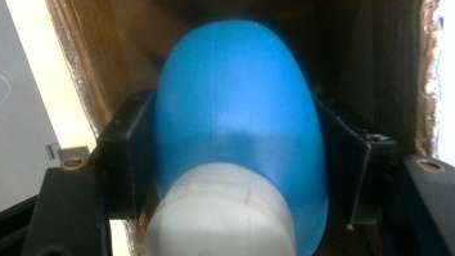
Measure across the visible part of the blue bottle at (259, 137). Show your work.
Physical span: about 5.0 cm
Edge pixels: (156, 137), (320, 137)
Apparent span = 320 - 156 = 164 px
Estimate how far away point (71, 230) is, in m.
0.051
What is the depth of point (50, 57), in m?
0.302
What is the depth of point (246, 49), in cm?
8.6
